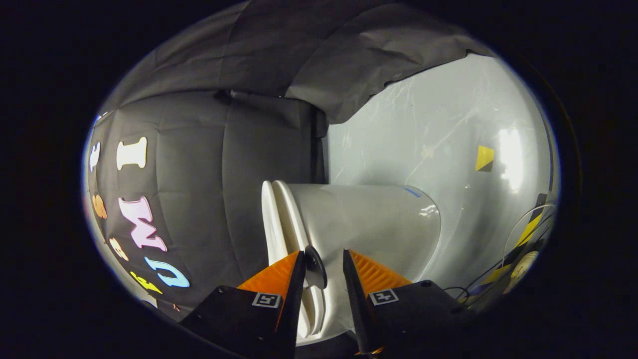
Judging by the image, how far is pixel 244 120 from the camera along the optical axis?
570mm

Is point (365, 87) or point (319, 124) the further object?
point (319, 124)

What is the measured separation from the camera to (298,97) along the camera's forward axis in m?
0.626

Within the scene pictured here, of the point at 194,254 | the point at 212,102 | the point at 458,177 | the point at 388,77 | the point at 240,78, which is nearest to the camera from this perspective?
the point at 458,177

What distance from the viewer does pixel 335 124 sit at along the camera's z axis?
0.713 m

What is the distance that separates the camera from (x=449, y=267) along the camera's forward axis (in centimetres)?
21.9

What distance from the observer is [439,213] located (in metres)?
0.273

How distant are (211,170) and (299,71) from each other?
0.543 m

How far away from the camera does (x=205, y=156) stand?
1.701 feet

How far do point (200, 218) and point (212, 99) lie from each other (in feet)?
1.922

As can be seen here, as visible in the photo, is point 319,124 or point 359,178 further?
point 319,124

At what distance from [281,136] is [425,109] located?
1.850ft

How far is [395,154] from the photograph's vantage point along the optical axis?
402 millimetres

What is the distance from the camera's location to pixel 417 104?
0.302m

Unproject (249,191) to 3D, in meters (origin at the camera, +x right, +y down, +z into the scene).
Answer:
(-0.309, 0.024, 0.639)

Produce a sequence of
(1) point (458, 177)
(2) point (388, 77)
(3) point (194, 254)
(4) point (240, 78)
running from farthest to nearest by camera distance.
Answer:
(3) point (194, 254) > (4) point (240, 78) > (2) point (388, 77) > (1) point (458, 177)

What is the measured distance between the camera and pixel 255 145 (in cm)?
61.5

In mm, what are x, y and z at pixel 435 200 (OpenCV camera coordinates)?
(236, 35, 284)

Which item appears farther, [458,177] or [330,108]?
[330,108]

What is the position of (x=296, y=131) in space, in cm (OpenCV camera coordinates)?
(-12.3, -28.0, 69.1)

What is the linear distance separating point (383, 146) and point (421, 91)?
219 mm

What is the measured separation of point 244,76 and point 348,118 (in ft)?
1.534

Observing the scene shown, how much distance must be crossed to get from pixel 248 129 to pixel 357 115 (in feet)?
1.438
